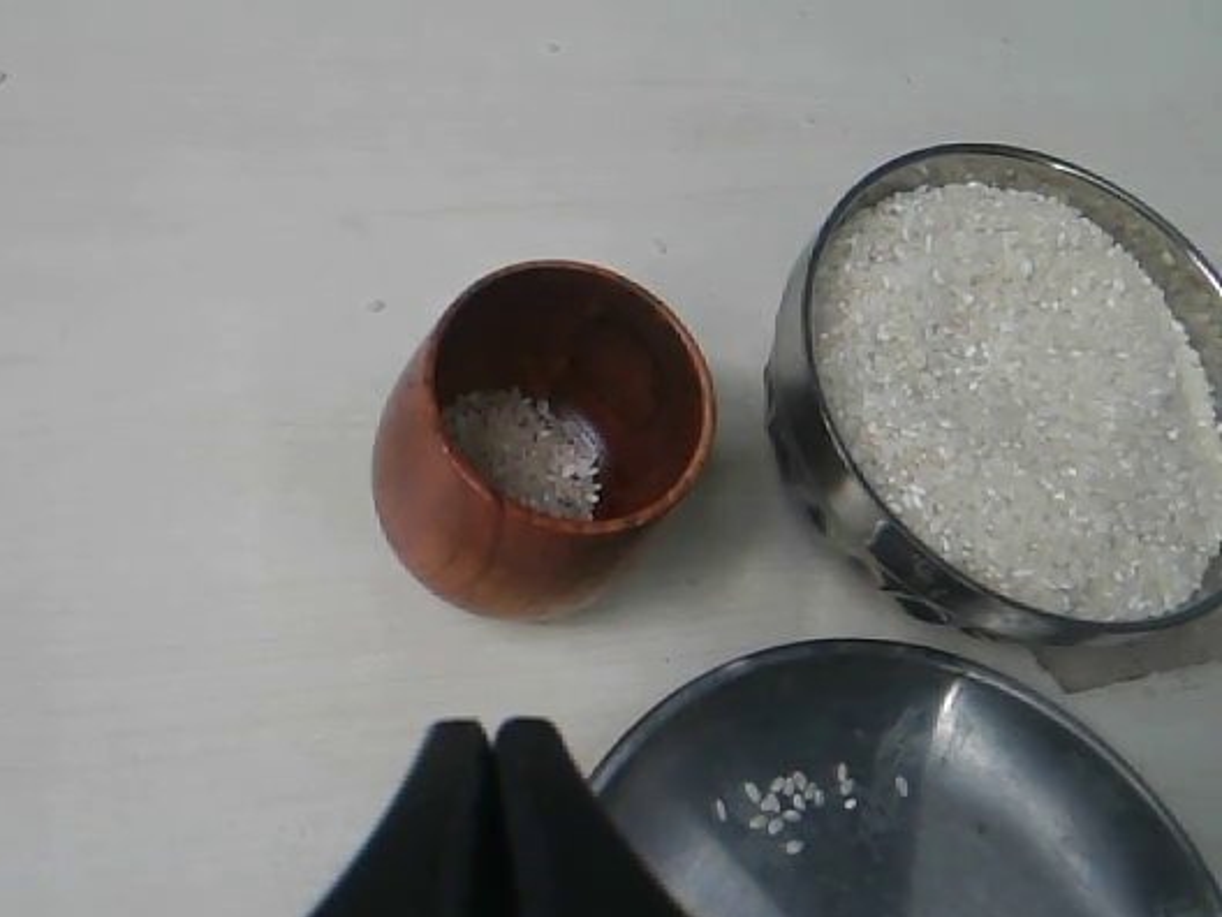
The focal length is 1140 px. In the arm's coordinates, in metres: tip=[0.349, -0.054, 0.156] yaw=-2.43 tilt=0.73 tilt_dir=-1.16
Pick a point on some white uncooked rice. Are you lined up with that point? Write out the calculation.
White uncooked rice: at (1019, 392)
Going straight down, the gripper lands at: (305, 855)
Gap right in the picture ≈ 0.173 m
Gap up in the picture ≈ 0.116 m
Picture right, in the arm's axes = (cos(yaw), sin(yaw)) = (cos(-2.43), sin(-2.43)) = (-0.757, -0.653)
Picture up, in the arm's axes = (-sin(yaw), cos(yaw)) = (0.653, -0.757)
Move = gap right · picture right + gap up · picture up = 0.173 · (-0.757, -0.653) + 0.116 · (0.653, -0.757) = (-0.055, -0.201) m
Target = tip + move = (0.349, -0.054) + (-0.055, -0.201) = (0.294, -0.255) m
Length of the move = √((-0.055)² + (-0.201)²) = 0.208 m
Lined up (within 0.02 m)? 0.208 ≥ 0.02, so no
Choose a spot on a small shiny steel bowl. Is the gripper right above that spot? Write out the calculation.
Small shiny steel bowl: at (822, 475)
Going straight down, the gripper lands at: (305, 855)
Gap right in the picture ≈ 0.115 m
Gap up in the picture ≈ 0.089 m
Picture right, in the arm's axes = (cos(yaw), sin(yaw)) = (cos(-2.43), sin(-2.43)) = (-0.757, -0.653)
Picture up, in the arm's axes = (-sin(yaw), cos(yaw)) = (0.653, -0.757)
Move = gap right · picture right + gap up · picture up = 0.115 · (-0.757, -0.653) + 0.089 · (0.653, -0.757) = (-0.029, -0.142) m
Target = tip + move = (0.349, -0.054) + (-0.029, -0.142) = (0.320, -0.196) m
Length of the move = √((-0.029)² + (-0.142)²) = 0.145 m
Lined up (within 0.02 m)? 0.145 ≥ 0.02, so no
